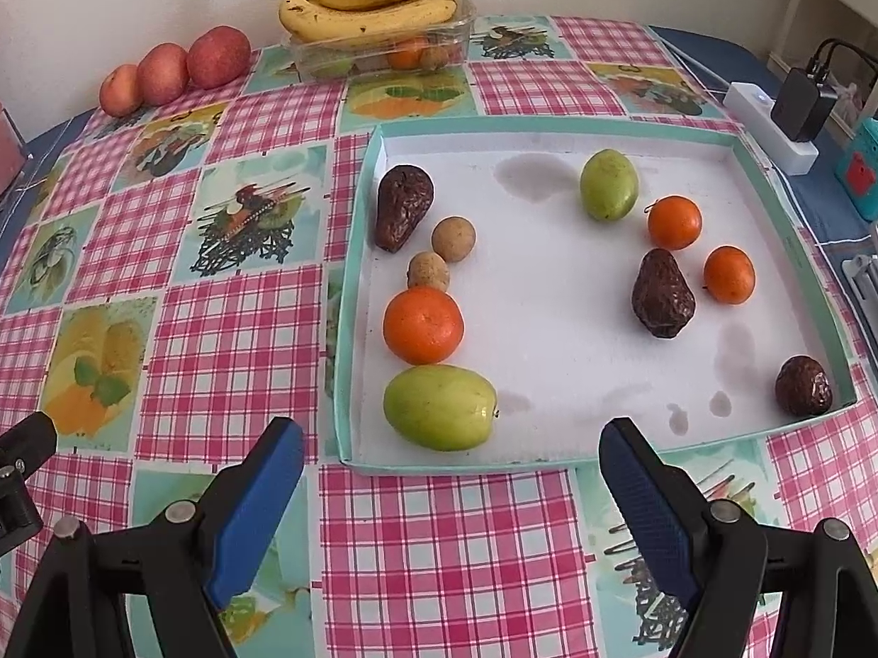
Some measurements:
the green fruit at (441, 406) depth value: 18.2 centimetres
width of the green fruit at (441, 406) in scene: 5.0 centimetres
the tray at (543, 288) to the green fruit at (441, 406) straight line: 10.0 centimetres
